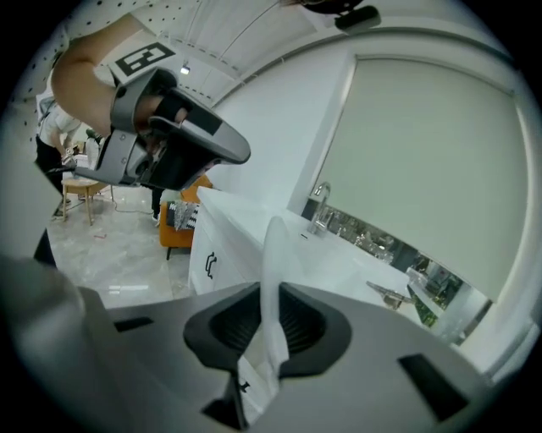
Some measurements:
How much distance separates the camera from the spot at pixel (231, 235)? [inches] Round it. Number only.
13
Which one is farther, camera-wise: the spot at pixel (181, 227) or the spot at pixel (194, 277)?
spot at pixel (181, 227)
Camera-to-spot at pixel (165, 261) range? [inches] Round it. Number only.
37
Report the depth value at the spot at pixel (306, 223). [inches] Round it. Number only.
28
